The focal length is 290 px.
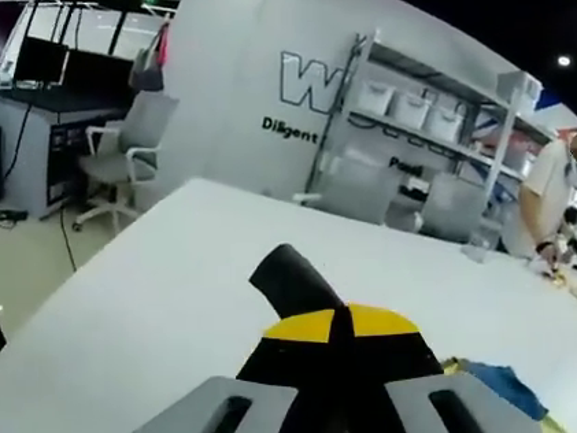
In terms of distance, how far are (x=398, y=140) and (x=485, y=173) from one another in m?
1.194

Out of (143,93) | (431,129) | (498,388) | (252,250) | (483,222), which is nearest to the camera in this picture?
(498,388)

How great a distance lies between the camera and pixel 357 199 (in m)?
1.969

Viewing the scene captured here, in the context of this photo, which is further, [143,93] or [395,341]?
[143,93]

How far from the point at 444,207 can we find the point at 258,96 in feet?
6.169

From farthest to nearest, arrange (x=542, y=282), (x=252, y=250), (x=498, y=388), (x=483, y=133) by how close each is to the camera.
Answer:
1. (x=483, y=133)
2. (x=542, y=282)
3. (x=252, y=250)
4. (x=498, y=388)

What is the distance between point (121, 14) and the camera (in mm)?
2414

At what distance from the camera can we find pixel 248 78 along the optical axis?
93.55 inches

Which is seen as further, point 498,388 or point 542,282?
point 542,282

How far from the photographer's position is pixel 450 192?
213.4 centimetres

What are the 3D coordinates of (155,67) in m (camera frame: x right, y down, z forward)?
(-1.135, -1.149, 1.980)

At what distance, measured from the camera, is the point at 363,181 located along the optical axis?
1970 mm

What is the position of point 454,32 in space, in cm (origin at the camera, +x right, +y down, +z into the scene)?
(174.0, -195.5, 228.3)

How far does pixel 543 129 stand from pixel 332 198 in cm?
235.2

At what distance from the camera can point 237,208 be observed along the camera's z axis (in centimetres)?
85.7

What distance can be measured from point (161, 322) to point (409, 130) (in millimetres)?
2119

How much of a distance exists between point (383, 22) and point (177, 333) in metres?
2.972

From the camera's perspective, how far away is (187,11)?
1.966 meters

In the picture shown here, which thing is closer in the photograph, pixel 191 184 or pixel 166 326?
pixel 166 326

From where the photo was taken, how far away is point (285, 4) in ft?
7.098

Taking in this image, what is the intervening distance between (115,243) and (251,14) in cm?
237.8

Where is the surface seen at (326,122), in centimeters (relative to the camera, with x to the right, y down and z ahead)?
(34.4, -86.1, 256.5)

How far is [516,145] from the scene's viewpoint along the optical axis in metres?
2.405
